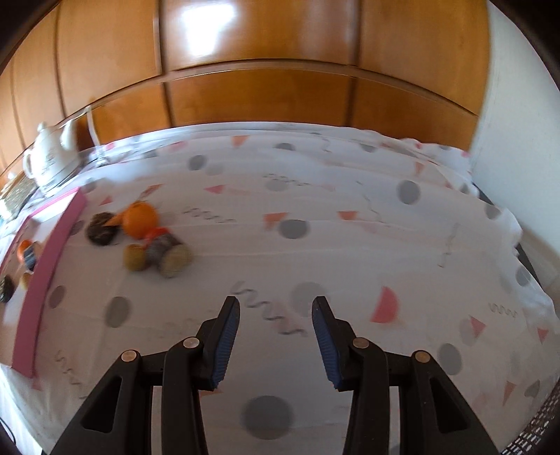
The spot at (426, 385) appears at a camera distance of 5 centimeters.
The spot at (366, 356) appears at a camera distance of 7 centimeters.
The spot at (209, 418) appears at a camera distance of 10 centimeters.
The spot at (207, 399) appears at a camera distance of 11 centimeters.
